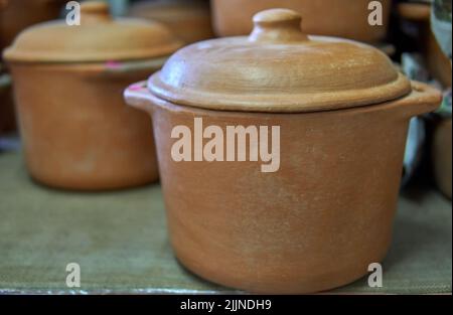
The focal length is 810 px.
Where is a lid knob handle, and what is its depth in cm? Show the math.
Pixel: (278, 26)
Edges: (255, 26), (301, 28)
Span in the image = √((301 − 255)² + (28 − 26)²) = 46 px
Actual span ≈ 4.4 cm
Depth = focal length × actual span ÷ span in the image = 810 × 4.4 ÷ 46 = 77.5 cm
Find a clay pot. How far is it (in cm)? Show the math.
Pixel: (315, 154)
Edges: (279, 293), (285, 12)
Span in the image = √((285 − 279)² + (293 − 12)²) = 281 px
Actual span ≈ 25.1 cm
Depth = focal length × actual span ÷ span in the image = 810 × 25.1 ÷ 281 = 72.4 cm
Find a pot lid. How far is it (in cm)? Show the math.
Pixel: (279, 71)
Edges: (150, 77), (408, 80)
Span in the image = √((408 − 150)² + (80 − 77)²) = 258 px
Actual span ≈ 22.7 cm
Depth = focal length × actual span ÷ span in the image = 810 × 22.7 ÷ 258 = 71.3 cm
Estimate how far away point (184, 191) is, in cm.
74.9
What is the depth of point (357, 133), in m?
0.70
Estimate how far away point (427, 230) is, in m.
0.89
